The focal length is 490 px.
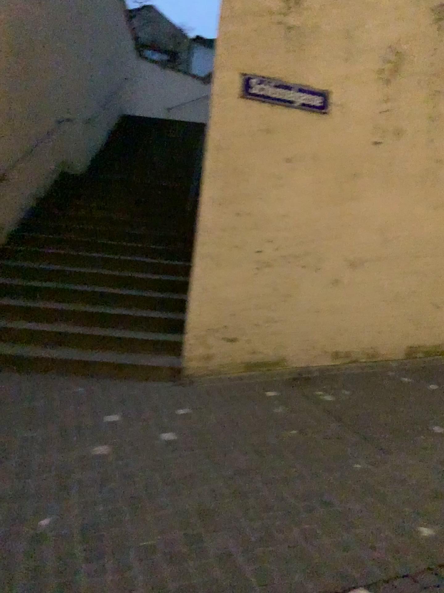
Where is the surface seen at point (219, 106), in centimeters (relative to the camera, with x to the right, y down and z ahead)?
(-1, -167, 449)

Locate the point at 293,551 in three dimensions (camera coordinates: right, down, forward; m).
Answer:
(0.33, 1.19, 2.24)

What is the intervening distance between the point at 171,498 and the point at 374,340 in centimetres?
303

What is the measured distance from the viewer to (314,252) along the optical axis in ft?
15.6

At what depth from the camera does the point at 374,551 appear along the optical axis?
2250 millimetres

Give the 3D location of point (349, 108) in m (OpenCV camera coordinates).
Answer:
(1.23, -1.73, 4.72)

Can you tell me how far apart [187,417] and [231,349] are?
1.09 metres

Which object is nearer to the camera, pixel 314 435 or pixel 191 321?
pixel 314 435

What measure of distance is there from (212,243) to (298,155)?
1191 mm

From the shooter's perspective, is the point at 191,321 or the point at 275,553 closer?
the point at 275,553

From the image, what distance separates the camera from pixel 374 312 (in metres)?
4.94

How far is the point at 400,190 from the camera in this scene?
493cm

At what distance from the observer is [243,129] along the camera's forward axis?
14.9 ft

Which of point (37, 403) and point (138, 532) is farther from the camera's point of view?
point (37, 403)

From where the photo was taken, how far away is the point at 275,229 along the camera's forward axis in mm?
4676

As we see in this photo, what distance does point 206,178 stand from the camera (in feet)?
14.7

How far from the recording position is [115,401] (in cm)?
385

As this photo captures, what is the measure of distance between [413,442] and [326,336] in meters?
1.63

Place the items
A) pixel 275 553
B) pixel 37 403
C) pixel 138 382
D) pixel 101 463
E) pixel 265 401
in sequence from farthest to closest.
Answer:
pixel 138 382
pixel 265 401
pixel 37 403
pixel 101 463
pixel 275 553

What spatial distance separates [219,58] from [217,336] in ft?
8.29

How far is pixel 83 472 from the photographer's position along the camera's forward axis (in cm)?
279

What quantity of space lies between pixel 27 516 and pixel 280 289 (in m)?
3.00

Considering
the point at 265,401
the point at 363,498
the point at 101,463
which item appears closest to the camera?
the point at 363,498
